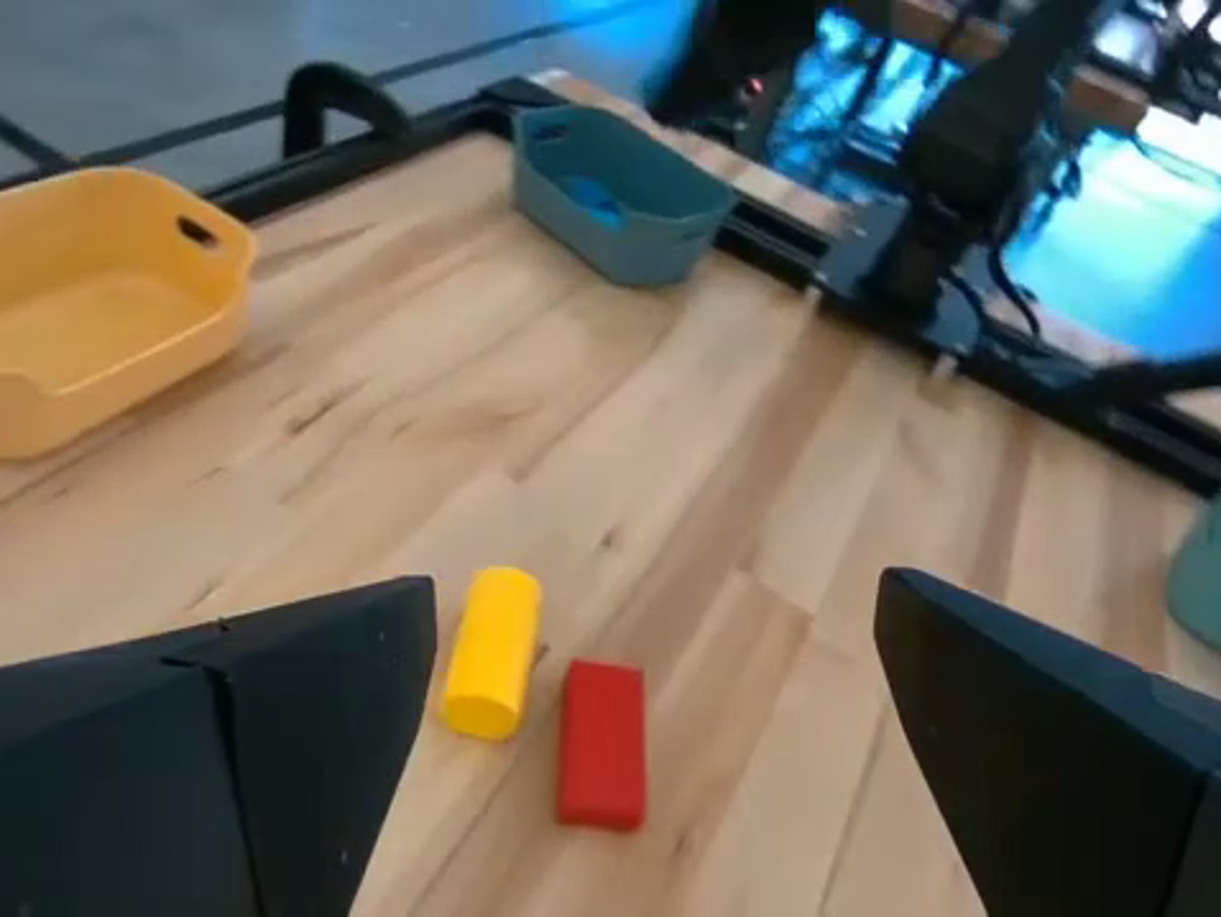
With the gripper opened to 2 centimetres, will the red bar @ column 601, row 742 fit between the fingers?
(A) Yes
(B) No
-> B
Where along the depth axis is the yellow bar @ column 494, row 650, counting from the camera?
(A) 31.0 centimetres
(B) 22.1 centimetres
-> A
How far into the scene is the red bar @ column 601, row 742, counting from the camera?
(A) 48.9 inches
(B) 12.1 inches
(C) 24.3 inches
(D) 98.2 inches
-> B
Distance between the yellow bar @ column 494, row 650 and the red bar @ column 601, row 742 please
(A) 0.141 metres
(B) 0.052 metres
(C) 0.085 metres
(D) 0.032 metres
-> B
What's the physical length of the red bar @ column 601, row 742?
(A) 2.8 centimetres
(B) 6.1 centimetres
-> B
